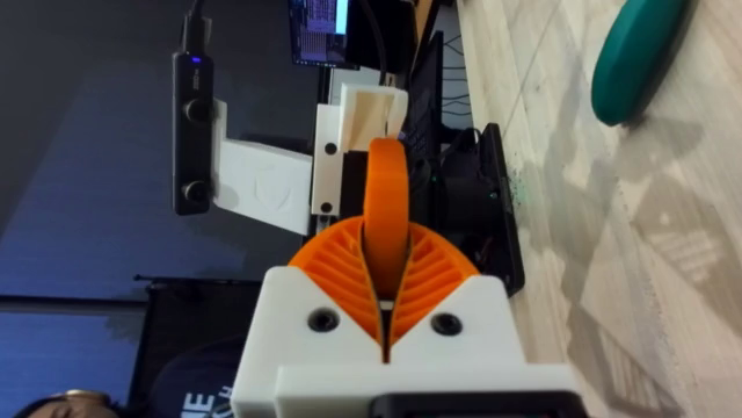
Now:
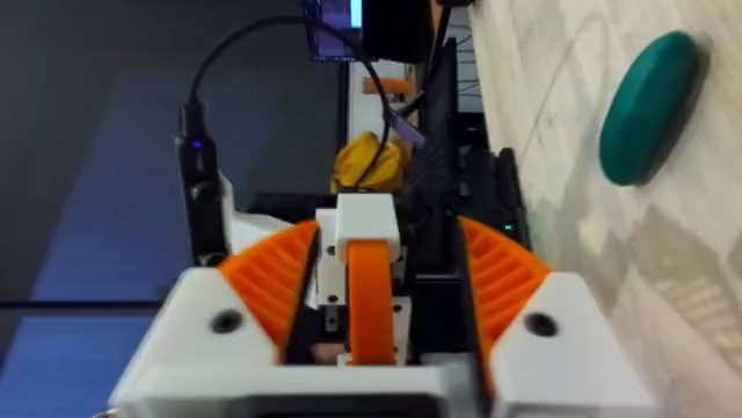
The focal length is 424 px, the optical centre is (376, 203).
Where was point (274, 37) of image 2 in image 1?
[256, 41]
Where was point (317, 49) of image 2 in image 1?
[299, 52]
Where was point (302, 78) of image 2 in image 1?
[282, 82]
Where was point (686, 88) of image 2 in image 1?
[675, 18]
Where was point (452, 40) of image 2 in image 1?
[440, 33]
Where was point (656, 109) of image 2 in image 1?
[647, 37]
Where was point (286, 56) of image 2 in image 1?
[268, 60]
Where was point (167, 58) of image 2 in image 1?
[144, 52]
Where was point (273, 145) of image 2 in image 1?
hidden
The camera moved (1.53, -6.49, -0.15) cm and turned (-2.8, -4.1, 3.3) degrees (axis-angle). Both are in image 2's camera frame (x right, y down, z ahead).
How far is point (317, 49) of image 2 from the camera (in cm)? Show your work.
Match in image 1: (299, 52)
Lens distortion: small
Corrected for the turn = (299, 52) rotated by (2.8, 4.1, -3.3) degrees = (320, 34)
Disparity in y = 34 - 49 = -15 px
Pixels from centre = 34 - 203 = -169 px
Depth = (focal length * move down - pixels from centre * move ahead) / disparity = (424 * (-6.49) - (-169) * (-0.15)) / (-15) = (-2751.76 - 25.35) / (-15) = -2777.11 / (-15) = 185.1 cm
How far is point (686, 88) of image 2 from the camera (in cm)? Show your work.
Match in image 1: (675, 18)
Lens distortion: small
Corrected for the turn = (675, 18) rotated by (2.8, 4.1, -3.3) degrees = (718, -38)
Disparity in y = -38 - 88 = -126 px
Pixels from centre = -38 - 203 = -241 px
Depth = (focal length * move down - pixels from centre * move ahead) / disparity = (424 * (-6.49) - (-241) * (-0.15)) / (-126) = (-2751.76 - 36.15) / (-126) = -2787.91 / (-126) = 22.1 cm
